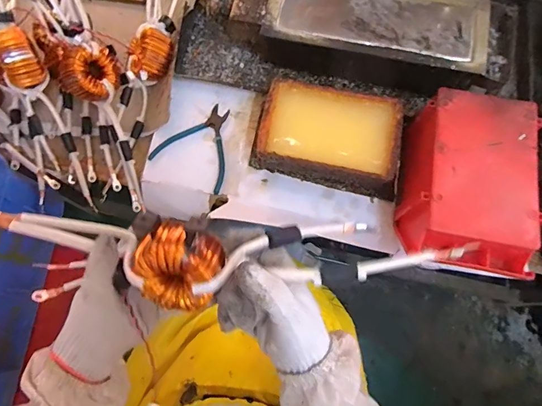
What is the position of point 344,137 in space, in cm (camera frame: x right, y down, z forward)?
(10.9, -9.8, 56.2)

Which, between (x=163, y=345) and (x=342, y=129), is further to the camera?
(x=342, y=129)

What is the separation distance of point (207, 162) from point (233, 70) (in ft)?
0.565

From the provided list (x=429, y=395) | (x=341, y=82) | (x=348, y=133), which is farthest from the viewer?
(x=429, y=395)

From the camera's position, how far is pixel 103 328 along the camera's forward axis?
354 mm

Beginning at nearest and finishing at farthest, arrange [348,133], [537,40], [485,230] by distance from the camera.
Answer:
[485,230] → [348,133] → [537,40]

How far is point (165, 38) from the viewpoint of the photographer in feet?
2.033

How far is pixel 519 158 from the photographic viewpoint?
499 mm

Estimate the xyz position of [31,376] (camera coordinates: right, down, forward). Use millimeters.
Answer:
(-225, 163, 350)

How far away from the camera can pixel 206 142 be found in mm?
612

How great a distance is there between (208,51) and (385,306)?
3.374 ft

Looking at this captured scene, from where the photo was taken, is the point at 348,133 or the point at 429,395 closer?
the point at 348,133

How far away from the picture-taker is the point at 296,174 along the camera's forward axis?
58.6 cm

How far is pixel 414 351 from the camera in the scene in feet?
4.174

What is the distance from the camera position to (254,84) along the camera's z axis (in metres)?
0.641

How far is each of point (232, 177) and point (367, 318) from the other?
92.0cm

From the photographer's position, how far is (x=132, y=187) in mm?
607

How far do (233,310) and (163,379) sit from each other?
8.31 inches

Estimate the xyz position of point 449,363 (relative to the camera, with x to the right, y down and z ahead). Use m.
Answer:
(0.589, 0.530, 1.257)

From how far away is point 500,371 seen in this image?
4.063 feet

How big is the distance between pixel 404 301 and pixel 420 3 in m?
0.988

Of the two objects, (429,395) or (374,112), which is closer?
(374,112)

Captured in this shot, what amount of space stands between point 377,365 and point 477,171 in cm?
93.4
